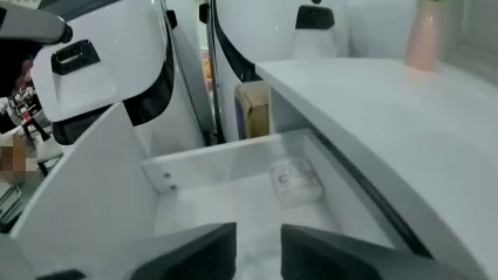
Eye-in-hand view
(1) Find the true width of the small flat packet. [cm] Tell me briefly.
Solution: I'd put it at 7.0 centimeters.
